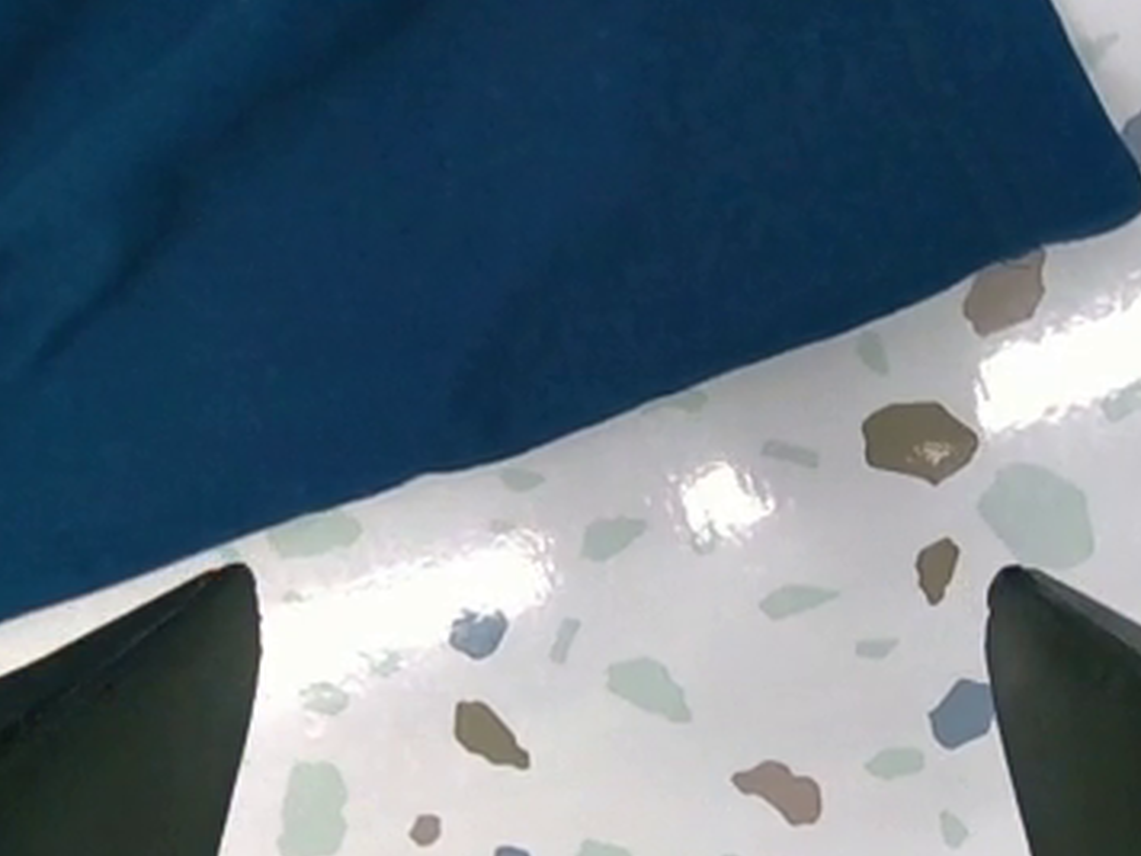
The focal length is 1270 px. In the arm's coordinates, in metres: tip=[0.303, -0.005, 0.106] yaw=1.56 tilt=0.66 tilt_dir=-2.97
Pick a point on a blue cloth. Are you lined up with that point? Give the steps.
Blue cloth: at (174, 104)
Where the gripper would land if lowered vertically: (695, 426)
Gap right in the picture ≈ -0.094 m
Gap up in the picture ≈ 0.060 m
Picture right, in the arm's axes = (cos(yaw), sin(yaw)) = (cos(1.56), sin(1.56)) = (0.011, 1.000)
Picture up, in the arm's axes = (-sin(yaw), cos(yaw)) = (-1.000, 0.011)
Move = gap right * picture right + gap up * picture up = -0.094 * (0.011, 1.000) + 0.060 * (-1.000, 0.011) = (-0.061, -0.093) m
Goal = tip + move = (0.303, -0.005) + (-0.061, -0.093) = (0.242, -0.098) m
Distance to move = sqrt((-0.061)^2 + (-0.093)^2) = 0.111 m
Lined up (within 0.02 m)? 0.111 >= 0.02, so no
